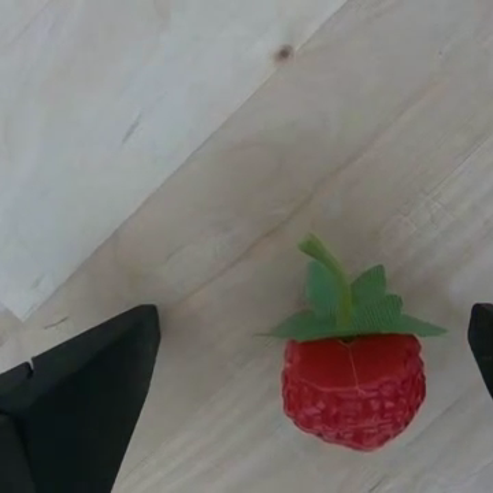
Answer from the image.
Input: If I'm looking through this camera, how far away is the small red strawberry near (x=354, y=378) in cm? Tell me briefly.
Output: Close to 8.7 centimeters.
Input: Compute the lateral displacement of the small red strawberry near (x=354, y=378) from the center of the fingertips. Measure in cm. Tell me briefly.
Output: Estimate: 0.5 centimeters to the right.
